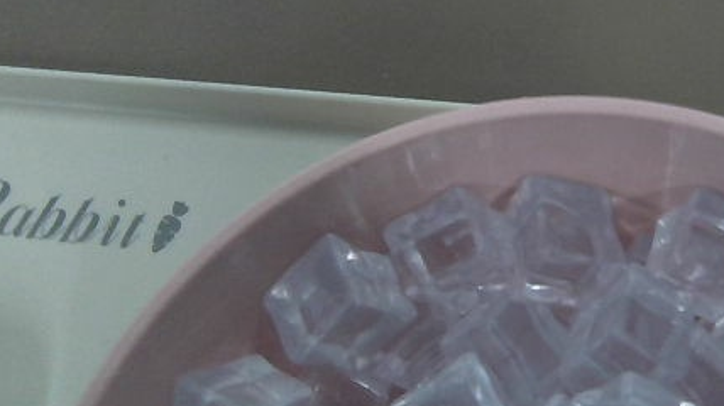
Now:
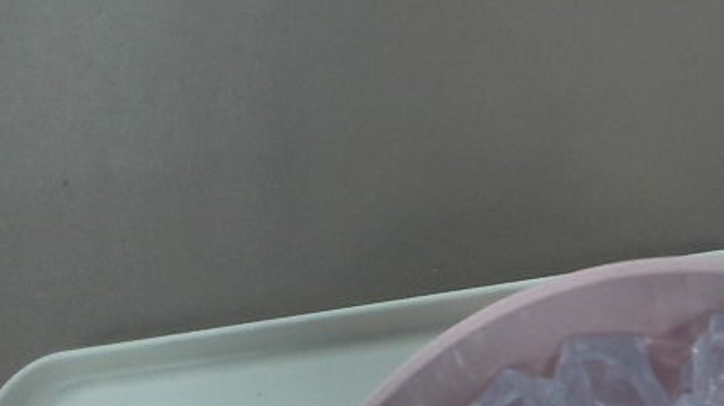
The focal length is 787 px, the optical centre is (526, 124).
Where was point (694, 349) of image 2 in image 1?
[660, 221]
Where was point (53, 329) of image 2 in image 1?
out of view
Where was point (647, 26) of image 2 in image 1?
out of view
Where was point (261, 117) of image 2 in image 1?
out of view
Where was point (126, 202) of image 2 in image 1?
out of view
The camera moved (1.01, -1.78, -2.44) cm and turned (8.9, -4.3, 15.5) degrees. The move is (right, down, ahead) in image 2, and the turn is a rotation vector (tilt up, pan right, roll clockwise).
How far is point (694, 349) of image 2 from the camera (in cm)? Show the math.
Match in image 1: (660, 221)
Lens distortion: small
Without the rotation = (660, 221) rotated by (-8.9, 4.3, -15.5) degrees = (765, 300)
Parallax in x = 765 - 694 = 71 px
Pixels from centre = 765 - 526 = 239 px
Depth = (focal length * move right - pixels from centre * move ahead) / parallax = (787 * 1.01 - 239 * (-2.44)) / 71 = (794.87 - (-583.16)) / 71 = 1378.03 / 71 = 19.4 cm
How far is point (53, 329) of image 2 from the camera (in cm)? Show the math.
Match in image 1: out of view, so can't triangulate
Depth ≈ 31.0 cm
